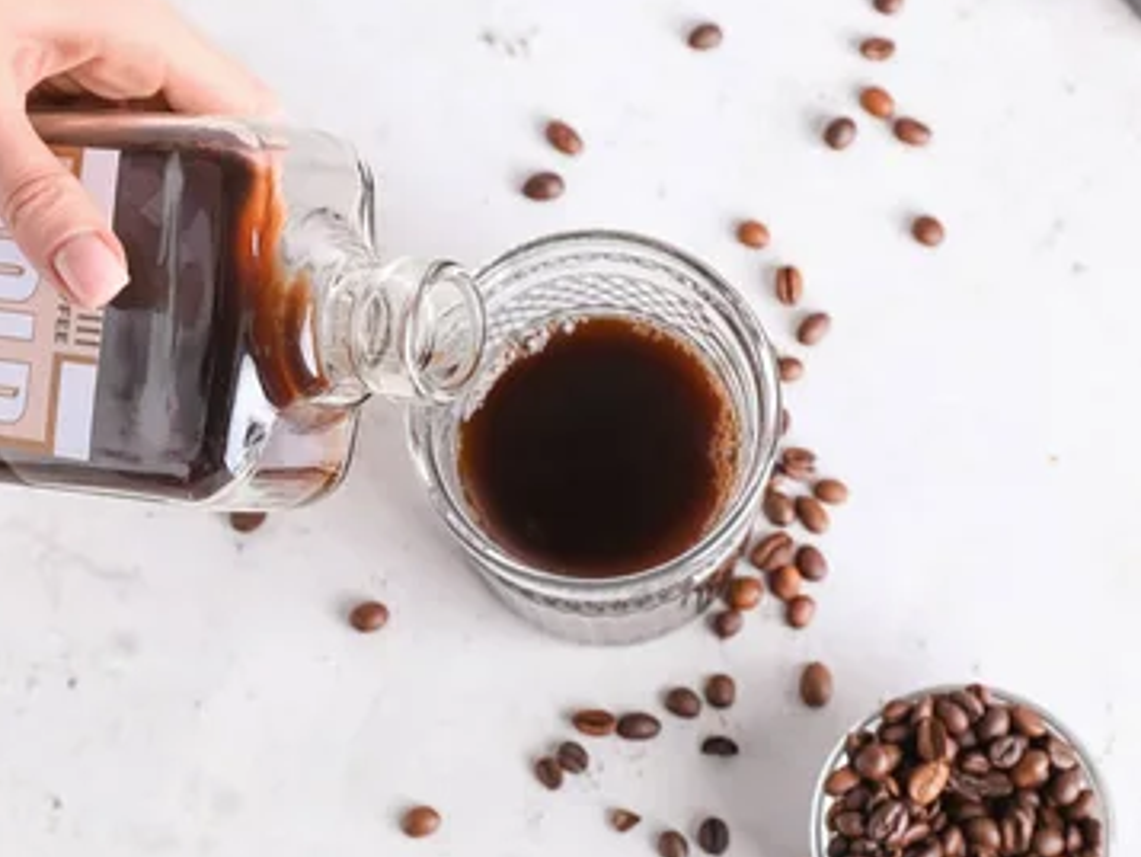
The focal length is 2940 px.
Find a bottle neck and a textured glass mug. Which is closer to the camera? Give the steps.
Bottle neck: at (397, 327), depth ≈ 62.0 cm
Textured glass mug: at (669, 308), depth ≈ 70.6 cm
Comparison: 62.0 < 70.6
Answer: bottle neck
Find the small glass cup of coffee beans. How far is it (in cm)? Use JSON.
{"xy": [963, 833], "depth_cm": 70.9}
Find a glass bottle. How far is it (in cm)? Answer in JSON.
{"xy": [52, 375], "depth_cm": 62.4}
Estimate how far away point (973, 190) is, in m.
0.753
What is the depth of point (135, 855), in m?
0.750
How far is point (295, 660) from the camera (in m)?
0.751
